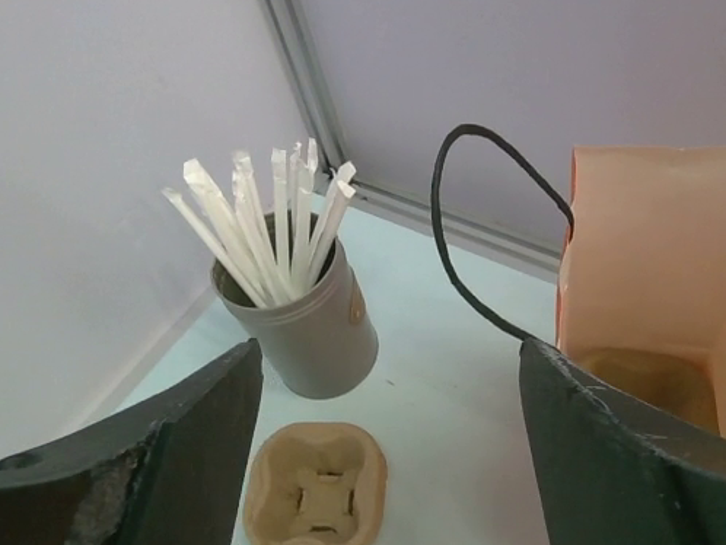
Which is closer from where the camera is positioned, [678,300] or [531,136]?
[678,300]

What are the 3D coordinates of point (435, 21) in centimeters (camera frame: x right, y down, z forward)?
(6.6, -22.7, 51.6)

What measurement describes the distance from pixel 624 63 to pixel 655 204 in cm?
17.2

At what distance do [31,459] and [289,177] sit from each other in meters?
0.405

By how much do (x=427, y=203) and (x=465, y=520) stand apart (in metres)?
0.384

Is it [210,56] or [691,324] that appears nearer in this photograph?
[691,324]

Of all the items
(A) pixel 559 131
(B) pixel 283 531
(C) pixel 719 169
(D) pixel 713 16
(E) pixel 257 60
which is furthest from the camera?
(E) pixel 257 60

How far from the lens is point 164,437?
0.295 feet

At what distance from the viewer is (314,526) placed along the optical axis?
0.451 meters

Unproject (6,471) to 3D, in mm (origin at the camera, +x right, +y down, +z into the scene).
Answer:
(-44, 25, 72)

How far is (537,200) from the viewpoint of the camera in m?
0.607

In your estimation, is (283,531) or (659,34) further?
(283,531)

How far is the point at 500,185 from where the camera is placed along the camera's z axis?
62.6 centimetres

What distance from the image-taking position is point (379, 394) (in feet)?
1.761

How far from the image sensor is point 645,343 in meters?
0.447

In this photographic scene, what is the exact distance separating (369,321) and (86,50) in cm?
33.2

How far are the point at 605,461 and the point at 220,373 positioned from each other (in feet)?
0.249

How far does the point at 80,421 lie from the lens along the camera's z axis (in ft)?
1.969

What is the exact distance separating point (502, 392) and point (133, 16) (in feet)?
1.511

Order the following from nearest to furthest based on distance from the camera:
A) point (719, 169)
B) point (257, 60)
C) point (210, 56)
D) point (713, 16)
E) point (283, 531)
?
point (719, 169) < point (713, 16) < point (283, 531) < point (210, 56) < point (257, 60)

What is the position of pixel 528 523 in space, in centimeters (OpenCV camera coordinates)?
(13.1, 19.9, 43.7)

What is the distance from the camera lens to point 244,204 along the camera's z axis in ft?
1.511

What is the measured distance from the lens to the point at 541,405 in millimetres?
129
